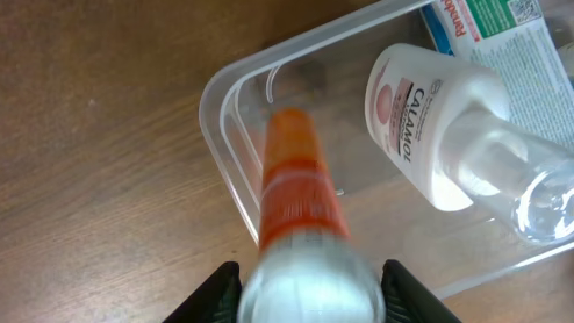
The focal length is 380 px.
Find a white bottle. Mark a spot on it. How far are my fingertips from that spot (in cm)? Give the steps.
Where the fingertips would meet: at (311, 280), depth ~ 9.5 cm
White bottle: at (467, 157), depth ~ 12.7 cm
Ahead = object depth - fingertip depth = 12.7 - 9.5 = 3.2 cm
Right of the fingertips ~ 5.3 cm
Down from the fingertips ~ -3.0 cm
Straight-line distance = sqrt(ahead**2 + right**2 + down**2) = sqrt(3.2**2 + 5.3**2 + (-3.0)**2) = 6.9 cm
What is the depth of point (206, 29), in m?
0.218
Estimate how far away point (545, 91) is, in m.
0.192
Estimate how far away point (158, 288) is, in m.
0.273
